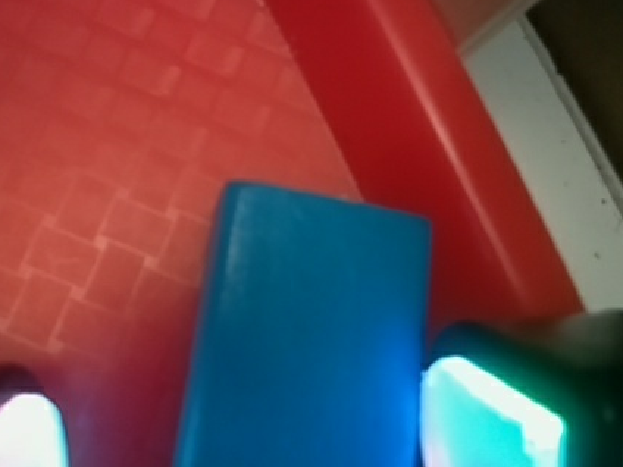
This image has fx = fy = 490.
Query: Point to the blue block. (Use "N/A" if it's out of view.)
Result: x=304, y=384
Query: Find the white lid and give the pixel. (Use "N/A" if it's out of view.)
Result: N/A
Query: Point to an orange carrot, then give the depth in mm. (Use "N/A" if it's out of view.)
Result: N/A
